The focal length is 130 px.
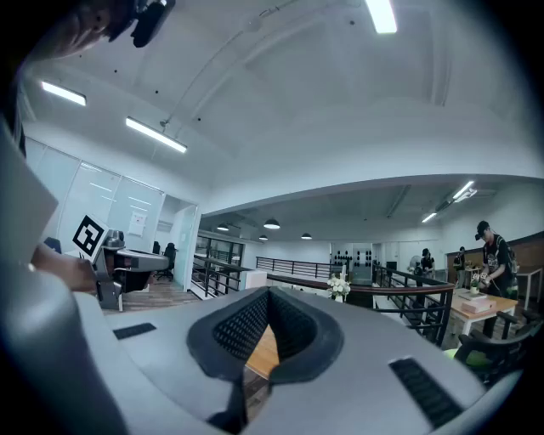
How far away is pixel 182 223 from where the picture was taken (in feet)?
11.731

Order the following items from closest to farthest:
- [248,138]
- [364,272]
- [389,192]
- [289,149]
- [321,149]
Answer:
[321,149], [289,149], [248,138], [389,192], [364,272]

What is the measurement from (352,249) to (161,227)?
8361mm

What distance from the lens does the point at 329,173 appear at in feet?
4.999

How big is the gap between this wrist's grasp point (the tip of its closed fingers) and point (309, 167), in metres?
1.900

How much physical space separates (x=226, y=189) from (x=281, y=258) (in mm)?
5248

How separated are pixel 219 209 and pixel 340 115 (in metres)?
3.006

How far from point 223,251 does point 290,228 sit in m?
3.648

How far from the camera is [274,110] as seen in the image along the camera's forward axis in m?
1.921

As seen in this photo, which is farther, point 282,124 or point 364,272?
point 364,272

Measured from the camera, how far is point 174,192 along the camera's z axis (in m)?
2.637

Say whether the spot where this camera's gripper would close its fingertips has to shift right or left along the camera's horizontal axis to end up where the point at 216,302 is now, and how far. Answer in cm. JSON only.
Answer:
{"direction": "left", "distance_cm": 2.9}

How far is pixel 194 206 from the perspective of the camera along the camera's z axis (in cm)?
326.9

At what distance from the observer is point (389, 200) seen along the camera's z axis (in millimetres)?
3387

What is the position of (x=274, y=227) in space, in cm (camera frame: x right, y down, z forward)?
(8.7, 13.9, 393.9)

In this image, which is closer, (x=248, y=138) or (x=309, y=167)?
(x=309, y=167)

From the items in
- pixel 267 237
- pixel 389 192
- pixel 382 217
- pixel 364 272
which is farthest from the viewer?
pixel 267 237

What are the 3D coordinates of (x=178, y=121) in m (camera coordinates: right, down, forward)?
(-1.916, -2.097, 1.881)

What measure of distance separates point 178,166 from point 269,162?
236.9 cm

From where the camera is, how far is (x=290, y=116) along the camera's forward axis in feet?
6.621

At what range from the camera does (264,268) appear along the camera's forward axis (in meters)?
7.428

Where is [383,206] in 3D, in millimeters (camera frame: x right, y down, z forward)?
(4049, -581, 3787)

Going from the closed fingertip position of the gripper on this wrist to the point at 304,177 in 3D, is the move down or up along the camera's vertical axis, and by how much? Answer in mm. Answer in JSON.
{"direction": "up", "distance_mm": 685}

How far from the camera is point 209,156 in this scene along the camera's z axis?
298.0cm

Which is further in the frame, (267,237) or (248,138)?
(267,237)

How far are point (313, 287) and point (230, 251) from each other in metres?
5.822

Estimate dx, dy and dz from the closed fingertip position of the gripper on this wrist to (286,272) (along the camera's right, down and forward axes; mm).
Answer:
(802, 2620, 6550)
